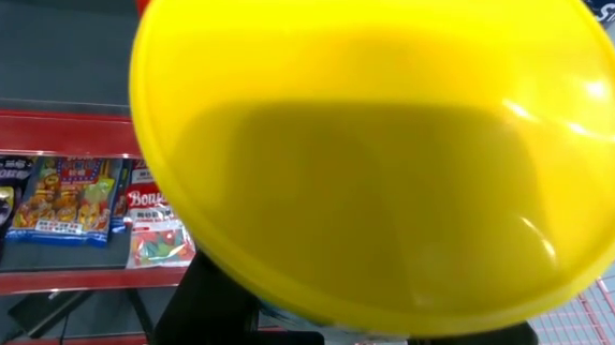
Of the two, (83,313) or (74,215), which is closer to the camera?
(74,215)

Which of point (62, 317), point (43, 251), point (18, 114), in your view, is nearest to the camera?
point (18, 114)

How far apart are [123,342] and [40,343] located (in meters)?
0.201

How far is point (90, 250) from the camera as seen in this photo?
632mm

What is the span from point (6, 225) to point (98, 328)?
0.443 meters

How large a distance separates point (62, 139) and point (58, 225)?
41.3cm

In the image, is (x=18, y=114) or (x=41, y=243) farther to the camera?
(x=41, y=243)

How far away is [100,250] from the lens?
63.6cm

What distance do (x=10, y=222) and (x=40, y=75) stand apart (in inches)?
18.28

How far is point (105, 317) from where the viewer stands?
934 millimetres

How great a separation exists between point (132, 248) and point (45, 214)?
0.165m

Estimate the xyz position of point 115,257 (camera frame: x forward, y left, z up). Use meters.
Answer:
(0.638, 0.357, -0.159)

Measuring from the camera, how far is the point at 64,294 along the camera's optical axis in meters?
0.911

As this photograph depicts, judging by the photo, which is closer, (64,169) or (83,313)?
(64,169)

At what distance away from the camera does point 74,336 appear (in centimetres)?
90.2

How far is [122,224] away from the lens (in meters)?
0.665

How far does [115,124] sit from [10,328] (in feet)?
3.019

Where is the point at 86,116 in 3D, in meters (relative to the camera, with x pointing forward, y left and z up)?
(0.302, 0.193, 0.049)

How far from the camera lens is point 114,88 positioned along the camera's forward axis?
324 millimetres

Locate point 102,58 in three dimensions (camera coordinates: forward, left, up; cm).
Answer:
(34.3, 20.2, 11.3)

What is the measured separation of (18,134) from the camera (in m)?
0.297

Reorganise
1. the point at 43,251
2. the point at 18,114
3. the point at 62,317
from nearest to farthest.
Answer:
the point at 18,114 → the point at 43,251 → the point at 62,317

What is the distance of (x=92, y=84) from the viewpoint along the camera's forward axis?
322 mm
